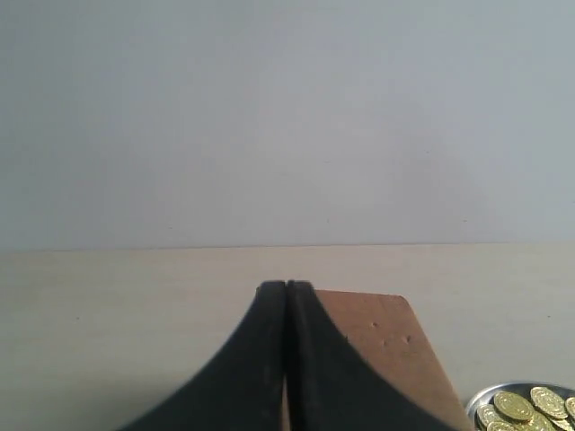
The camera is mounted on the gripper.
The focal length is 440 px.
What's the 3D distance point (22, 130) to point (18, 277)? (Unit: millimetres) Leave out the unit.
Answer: 191
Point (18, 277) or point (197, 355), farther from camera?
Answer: point (18, 277)
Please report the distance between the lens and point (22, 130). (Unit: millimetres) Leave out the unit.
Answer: 584
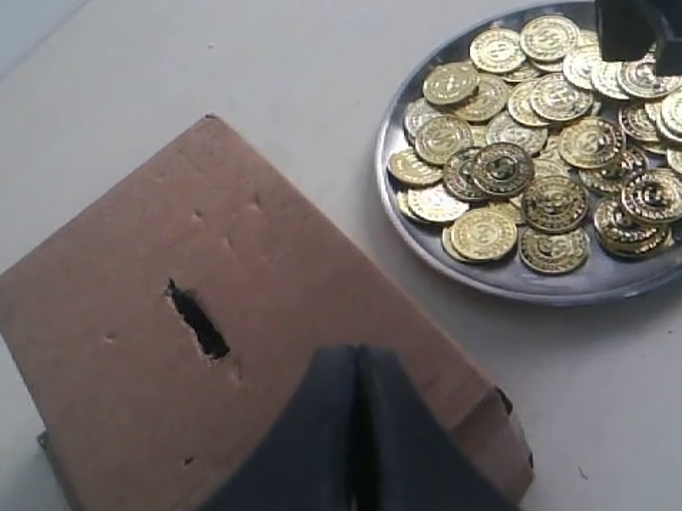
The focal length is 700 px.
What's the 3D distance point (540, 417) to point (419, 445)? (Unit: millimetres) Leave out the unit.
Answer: 258
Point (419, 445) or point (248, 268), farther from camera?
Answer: point (248, 268)
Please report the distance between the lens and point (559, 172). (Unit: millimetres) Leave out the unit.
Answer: 375
